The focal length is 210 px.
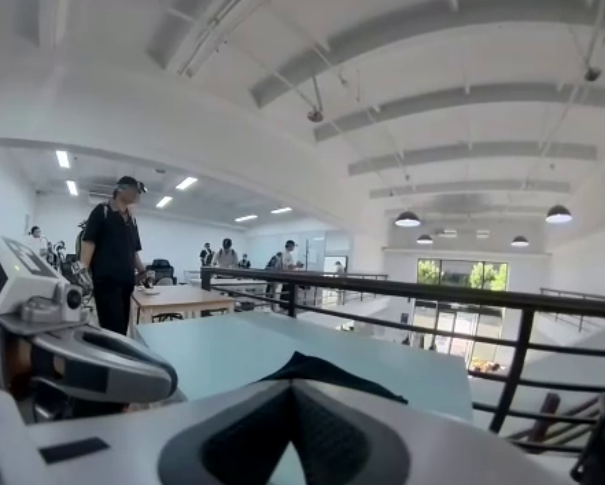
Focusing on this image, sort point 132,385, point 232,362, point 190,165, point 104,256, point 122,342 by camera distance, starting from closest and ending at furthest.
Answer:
point 132,385, point 122,342, point 232,362, point 104,256, point 190,165

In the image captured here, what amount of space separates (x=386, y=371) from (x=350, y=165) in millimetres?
5416

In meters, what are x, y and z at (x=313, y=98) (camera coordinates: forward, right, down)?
(3.090, 0.188, -2.333)

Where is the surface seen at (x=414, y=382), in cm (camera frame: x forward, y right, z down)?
(48.6, 34.3, 40.3)

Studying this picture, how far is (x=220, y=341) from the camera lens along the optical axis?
710 mm

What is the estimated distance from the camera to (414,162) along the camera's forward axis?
14.505ft

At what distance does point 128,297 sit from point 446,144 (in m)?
5.86

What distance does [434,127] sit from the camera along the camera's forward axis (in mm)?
3466

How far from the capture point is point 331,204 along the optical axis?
4.99 metres

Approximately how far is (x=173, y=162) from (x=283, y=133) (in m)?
2.21

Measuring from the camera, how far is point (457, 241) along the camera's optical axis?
243.94 inches

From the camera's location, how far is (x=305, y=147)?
431.1cm

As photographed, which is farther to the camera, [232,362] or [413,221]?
[413,221]

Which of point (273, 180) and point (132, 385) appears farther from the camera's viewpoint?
point (273, 180)

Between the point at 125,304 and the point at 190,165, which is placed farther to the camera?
the point at 190,165

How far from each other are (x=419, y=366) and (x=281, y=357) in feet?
1.61

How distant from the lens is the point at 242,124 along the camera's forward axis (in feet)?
10.42

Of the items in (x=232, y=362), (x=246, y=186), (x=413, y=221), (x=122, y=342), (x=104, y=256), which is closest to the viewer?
(x=122, y=342)

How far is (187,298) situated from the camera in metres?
1.55

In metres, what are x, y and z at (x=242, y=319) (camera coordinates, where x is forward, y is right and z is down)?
(1.062, -0.336, 0.421)

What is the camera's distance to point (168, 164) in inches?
86.70

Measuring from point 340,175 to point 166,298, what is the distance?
16.169 ft

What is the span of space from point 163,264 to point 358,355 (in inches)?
145.00
